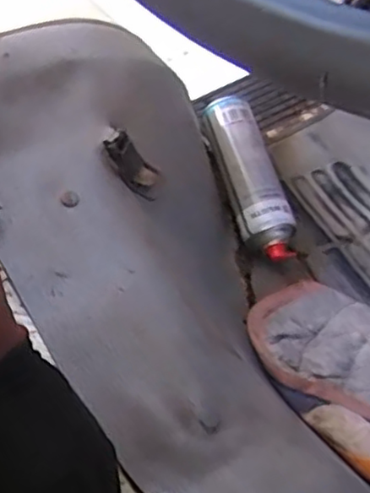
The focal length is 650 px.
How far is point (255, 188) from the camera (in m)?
0.80
